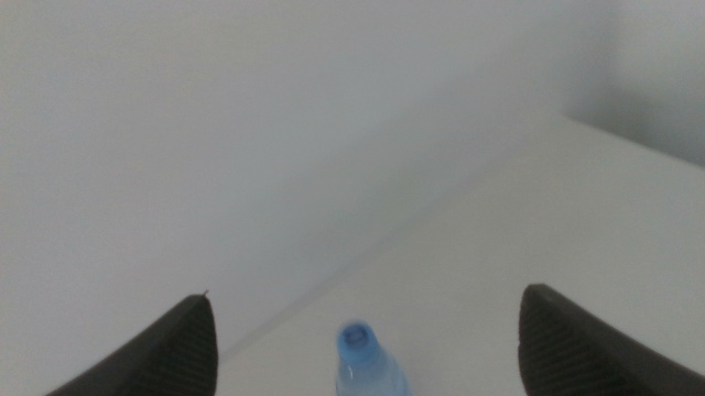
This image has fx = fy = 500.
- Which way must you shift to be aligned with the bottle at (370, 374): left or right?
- Right.
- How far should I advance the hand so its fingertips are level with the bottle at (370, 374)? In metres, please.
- Around 0.24 metres.
